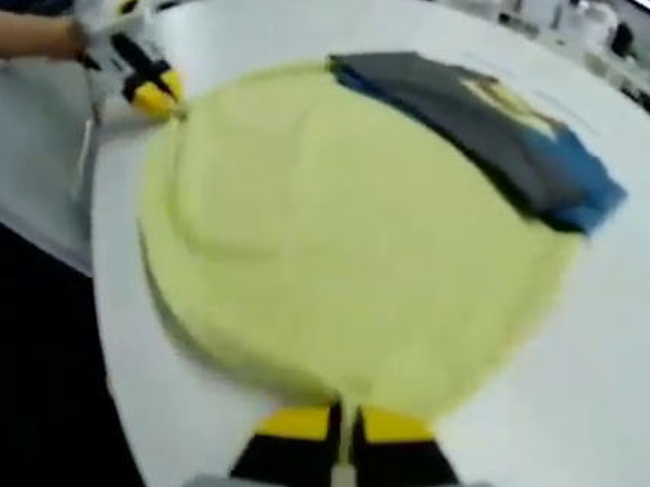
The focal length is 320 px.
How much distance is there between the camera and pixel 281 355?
118 millimetres

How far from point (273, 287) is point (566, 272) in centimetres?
16.7

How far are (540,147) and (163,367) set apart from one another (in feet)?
1.078

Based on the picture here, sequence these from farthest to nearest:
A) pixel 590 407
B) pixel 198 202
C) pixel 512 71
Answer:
pixel 512 71 → pixel 198 202 → pixel 590 407

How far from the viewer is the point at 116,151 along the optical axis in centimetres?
24.2

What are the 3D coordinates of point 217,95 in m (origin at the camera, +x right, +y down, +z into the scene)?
(-0.113, -0.155, 0.292)

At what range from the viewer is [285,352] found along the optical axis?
4.69 inches

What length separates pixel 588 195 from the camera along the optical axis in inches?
7.56

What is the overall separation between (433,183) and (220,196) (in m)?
0.137

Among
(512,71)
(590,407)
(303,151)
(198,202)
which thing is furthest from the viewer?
(512,71)

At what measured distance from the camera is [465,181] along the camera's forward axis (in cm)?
19.9

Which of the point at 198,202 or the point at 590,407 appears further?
the point at 198,202

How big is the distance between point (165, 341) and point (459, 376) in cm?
13.3

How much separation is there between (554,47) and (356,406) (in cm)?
264.1

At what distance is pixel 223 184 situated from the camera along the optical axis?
0.652 ft

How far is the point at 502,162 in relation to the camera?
0.209 metres

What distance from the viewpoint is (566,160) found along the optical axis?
0.225 meters

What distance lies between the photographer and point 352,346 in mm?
121

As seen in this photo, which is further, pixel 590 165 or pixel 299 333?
pixel 590 165

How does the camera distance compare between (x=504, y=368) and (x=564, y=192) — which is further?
(x=564, y=192)

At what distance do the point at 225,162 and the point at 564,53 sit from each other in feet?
8.390

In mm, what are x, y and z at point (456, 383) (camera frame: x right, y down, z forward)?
(54, 58, 115)

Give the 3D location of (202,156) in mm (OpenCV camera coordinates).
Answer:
(-93, -67, 222)
